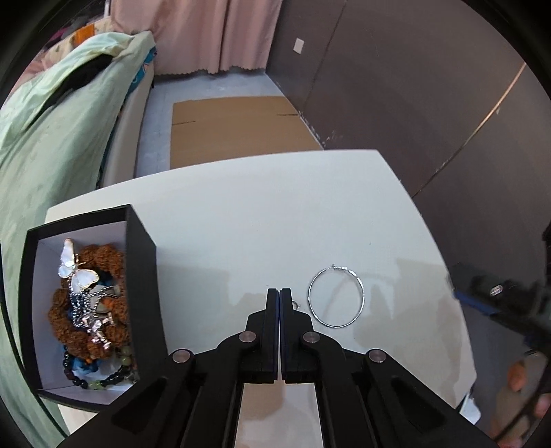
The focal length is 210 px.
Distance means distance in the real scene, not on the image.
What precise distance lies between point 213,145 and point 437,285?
899 mm

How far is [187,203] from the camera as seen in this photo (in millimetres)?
176

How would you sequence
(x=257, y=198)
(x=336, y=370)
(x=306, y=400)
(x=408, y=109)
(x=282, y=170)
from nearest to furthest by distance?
(x=336, y=370)
(x=306, y=400)
(x=257, y=198)
(x=282, y=170)
(x=408, y=109)

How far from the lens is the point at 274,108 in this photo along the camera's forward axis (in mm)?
1027

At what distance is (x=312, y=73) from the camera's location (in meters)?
0.822

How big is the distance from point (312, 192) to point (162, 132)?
948mm

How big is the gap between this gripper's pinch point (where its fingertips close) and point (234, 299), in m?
0.038

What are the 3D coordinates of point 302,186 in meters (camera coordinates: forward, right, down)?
(0.209, 0.026, -0.054)

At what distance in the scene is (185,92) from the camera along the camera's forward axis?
987mm

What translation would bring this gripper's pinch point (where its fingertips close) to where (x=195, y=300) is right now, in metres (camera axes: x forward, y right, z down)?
(0.013, -0.060, 0.010)

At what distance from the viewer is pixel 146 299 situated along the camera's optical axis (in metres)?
0.109

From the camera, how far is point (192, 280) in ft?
0.490

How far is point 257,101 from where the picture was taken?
103.4 cm

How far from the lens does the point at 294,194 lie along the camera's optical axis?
203 millimetres

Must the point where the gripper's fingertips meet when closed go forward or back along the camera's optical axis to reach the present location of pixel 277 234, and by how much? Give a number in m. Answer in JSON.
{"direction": "forward", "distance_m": 0.050}

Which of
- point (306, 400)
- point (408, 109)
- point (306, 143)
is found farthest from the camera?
point (306, 143)

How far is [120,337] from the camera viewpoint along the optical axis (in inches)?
3.64

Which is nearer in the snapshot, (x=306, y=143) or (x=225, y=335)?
(x=225, y=335)

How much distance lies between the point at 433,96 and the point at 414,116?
3.96 inches

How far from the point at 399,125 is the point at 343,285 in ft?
2.085

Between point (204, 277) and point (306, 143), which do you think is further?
point (306, 143)

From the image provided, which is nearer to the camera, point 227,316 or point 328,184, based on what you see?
point 227,316

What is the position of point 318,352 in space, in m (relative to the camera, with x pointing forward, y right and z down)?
(0.066, 0.014, 0.039)

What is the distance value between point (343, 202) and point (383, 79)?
2.151 ft

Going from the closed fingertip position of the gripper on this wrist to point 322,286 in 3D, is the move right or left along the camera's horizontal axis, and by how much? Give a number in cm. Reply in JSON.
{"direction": "right", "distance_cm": 3.7}

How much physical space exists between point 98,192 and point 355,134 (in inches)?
33.05

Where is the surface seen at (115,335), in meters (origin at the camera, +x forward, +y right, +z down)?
(0.090, -0.097, 0.057)
